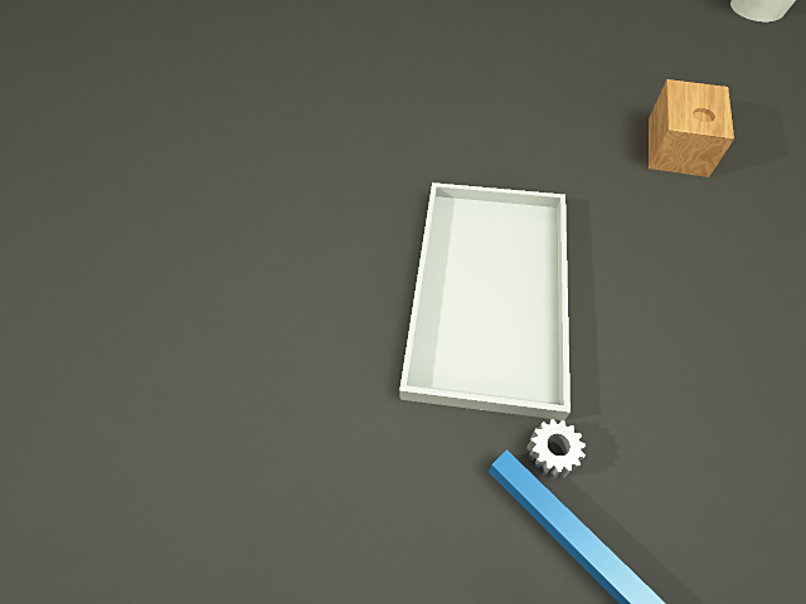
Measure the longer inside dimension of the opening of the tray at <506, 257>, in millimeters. 167
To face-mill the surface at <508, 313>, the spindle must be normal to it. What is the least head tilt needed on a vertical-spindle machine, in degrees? 0
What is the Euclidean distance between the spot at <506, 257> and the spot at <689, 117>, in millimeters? 182
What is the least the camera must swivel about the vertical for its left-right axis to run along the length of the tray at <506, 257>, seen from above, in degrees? 82
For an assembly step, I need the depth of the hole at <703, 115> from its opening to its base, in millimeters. 4
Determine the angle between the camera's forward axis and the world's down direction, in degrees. 32
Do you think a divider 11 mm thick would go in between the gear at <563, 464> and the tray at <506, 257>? no
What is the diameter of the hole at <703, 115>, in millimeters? 17
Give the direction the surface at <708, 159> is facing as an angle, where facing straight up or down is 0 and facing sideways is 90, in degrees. 90
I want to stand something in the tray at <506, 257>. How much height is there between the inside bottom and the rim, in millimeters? 11
